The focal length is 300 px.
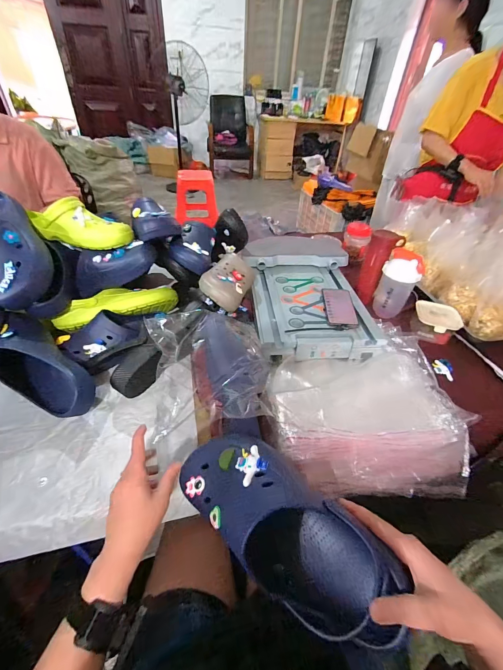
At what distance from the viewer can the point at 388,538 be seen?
0.33 m

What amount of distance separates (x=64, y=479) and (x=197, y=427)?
23.5 cm

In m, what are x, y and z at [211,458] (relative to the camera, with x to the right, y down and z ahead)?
(-0.058, 0.178, 0.425)

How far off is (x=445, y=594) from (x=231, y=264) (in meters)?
0.70

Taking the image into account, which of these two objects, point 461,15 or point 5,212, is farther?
point 461,15

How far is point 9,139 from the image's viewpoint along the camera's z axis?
40.89 inches

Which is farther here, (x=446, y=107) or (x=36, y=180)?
(x=446, y=107)

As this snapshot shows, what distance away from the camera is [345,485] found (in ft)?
1.64

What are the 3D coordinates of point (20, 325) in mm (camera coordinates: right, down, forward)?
(-492, -20, 628)

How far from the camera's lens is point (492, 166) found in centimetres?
134.2

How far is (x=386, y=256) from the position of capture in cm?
83.4

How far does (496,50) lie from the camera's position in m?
1.13

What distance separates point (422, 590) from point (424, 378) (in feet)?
1.47

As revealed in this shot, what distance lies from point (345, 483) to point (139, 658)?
38.4 centimetres

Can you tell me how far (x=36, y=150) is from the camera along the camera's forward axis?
1.07 m

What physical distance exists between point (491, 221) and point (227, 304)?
1.13m

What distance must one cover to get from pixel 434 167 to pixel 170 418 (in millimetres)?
1561

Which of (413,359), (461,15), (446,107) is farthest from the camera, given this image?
(461,15)

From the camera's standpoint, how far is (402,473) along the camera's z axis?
516 millimetres

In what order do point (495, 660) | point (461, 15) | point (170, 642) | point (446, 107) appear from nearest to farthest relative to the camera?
1. point (495, 660)
2. point (170, 642)
3. point (446, 107)
4. point (461, 15)

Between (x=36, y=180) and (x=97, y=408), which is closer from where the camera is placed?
(x=97, y=408)

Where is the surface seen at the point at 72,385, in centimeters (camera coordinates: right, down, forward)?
(-32.7, 9.2, 54.1)

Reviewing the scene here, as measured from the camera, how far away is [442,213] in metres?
1.15
